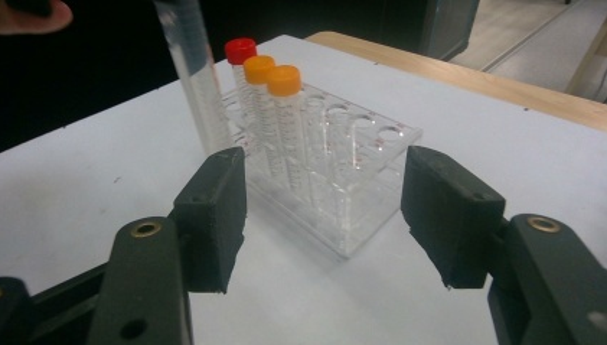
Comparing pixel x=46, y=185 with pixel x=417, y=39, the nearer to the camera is pixel x=46, y=185.
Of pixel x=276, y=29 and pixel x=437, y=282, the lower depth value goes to pixel x=437, y=282.
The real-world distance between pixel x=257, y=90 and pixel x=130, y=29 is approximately 625 mm.
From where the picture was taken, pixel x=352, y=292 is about 211 mm away.
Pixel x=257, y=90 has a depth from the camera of 206 mm.
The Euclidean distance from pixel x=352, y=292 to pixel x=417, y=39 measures 1442 mm.
